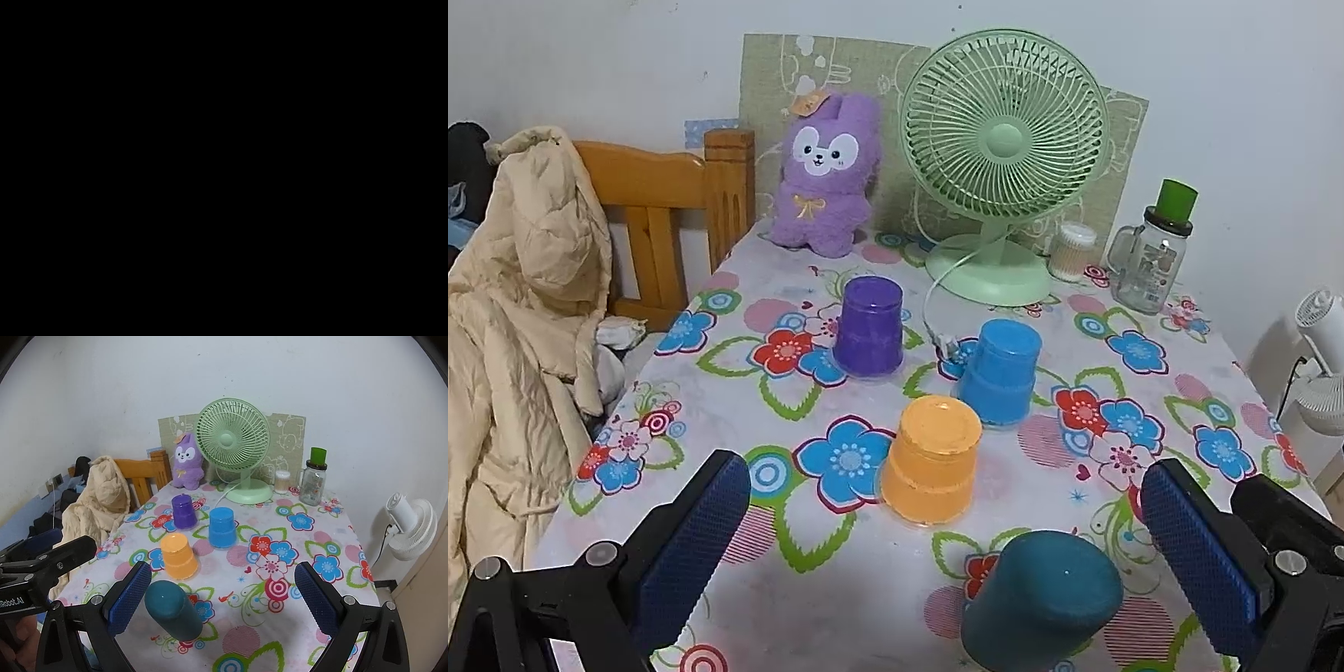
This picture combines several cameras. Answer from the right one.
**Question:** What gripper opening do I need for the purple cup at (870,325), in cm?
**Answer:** 5.9

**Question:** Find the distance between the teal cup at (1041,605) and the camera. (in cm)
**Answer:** 17.6

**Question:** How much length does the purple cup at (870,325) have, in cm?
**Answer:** 9.3

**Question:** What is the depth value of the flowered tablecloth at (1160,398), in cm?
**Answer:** 48.1

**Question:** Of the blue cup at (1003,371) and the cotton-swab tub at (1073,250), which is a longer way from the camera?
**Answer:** cotton-swab tub

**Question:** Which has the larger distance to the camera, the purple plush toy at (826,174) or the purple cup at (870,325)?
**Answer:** purple plush toy

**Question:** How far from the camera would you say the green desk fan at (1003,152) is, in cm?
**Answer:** 44.4

